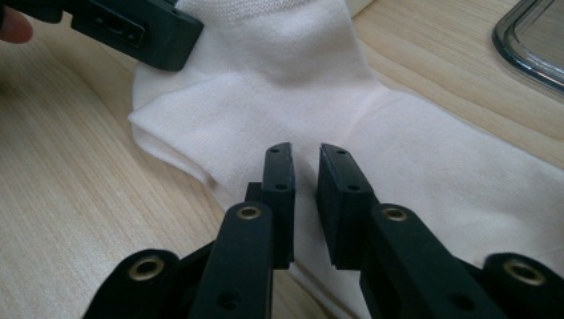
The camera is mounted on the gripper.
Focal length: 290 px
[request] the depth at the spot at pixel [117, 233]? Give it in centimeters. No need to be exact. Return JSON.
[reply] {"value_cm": 11}
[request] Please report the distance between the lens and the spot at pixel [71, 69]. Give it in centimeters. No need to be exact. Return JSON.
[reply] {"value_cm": 15}
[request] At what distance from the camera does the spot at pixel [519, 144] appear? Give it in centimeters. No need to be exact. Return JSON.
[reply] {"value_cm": 12}
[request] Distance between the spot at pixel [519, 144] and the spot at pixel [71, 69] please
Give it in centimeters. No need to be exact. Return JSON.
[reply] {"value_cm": 22}
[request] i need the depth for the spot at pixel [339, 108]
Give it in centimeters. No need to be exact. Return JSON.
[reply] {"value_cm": 11}
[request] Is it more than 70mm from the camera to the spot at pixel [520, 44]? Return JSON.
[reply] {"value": true}
